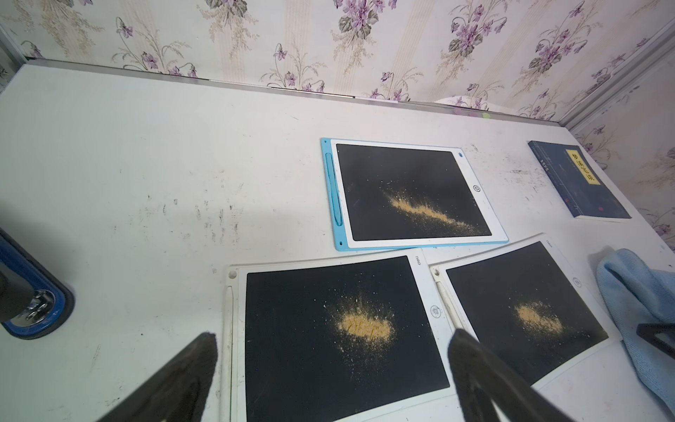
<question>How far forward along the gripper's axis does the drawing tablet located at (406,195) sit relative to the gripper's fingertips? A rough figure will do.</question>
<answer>roughly 0.28 m</answer>
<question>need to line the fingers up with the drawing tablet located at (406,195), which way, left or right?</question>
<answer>right</answer>
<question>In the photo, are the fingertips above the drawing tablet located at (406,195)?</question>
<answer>no</answer>
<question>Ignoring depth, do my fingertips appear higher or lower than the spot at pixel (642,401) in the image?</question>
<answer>higher</answer>
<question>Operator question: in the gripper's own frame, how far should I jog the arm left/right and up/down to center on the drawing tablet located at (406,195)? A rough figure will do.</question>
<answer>0.12 m right and 0.06 m down</answer>
